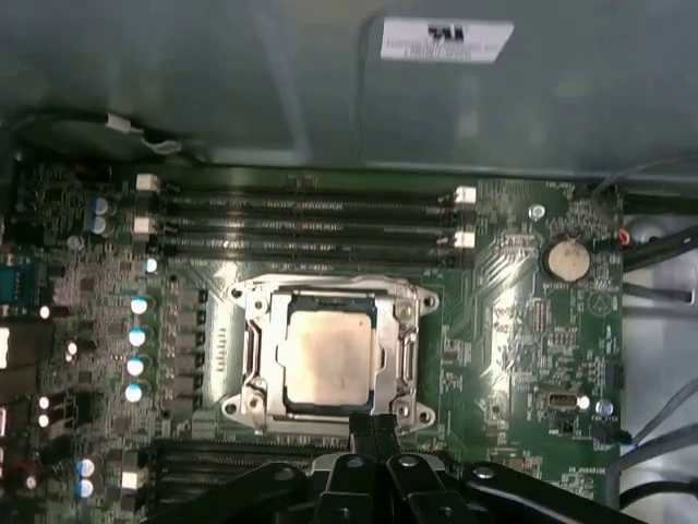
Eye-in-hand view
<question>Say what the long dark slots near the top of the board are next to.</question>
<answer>They run alongside the metal-framed processor socket, just above it in the view.</answer>
<question>depth from camera for the point at <359, 54>
Use millimetres. Answer in a sentence.</question>
<answer>The range from the camera to the point at <359, 54> is 113 mm.</answer>
<question>What distance is the cpu @ <326, 355> from the camera at? Use millimetres. Answer in a sentence.</question>
<answer>Relative to the camera, the cpu @ <326, 355> sits at a depth of 202 mm.</answer>
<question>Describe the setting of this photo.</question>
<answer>It is the inside of a grey metal computer case.</answer>
<question>What's the distance between the point at <521, 206> and the cpu @ <326, 355>? Use millimetres. Answer in a sentence.</question>
<answer>The estimated distance from the cpu @ <326, 355> to the point at <521, 206> is 120 mm.</answer>
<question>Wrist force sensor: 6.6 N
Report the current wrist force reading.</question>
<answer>6.6 N</answer>
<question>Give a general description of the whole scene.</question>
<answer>A green circuit board sits in a grey metal enclosure, with a shiny processor held in a metal frame near the middle. Long dark slots lie above and below it, a round coin battery is on the right, and several cables run along the right edge. Black gripper fingers reach in from the bottom.</answer>
